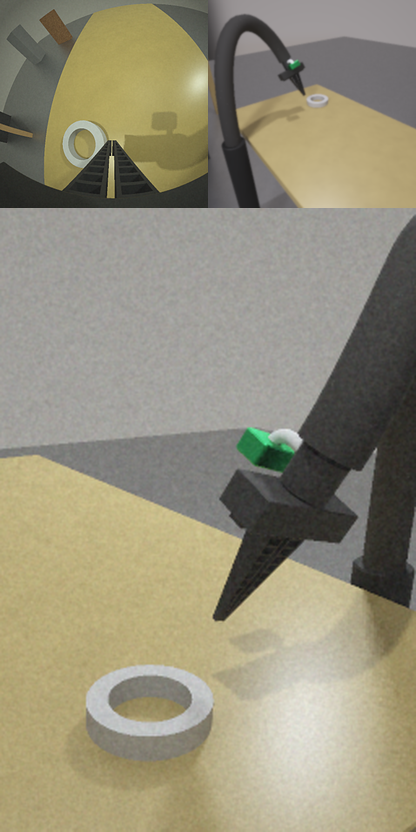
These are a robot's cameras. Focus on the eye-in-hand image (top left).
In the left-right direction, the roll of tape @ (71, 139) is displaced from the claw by 10.5 cm left.
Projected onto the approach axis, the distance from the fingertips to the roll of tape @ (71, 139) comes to 8.2 cm.
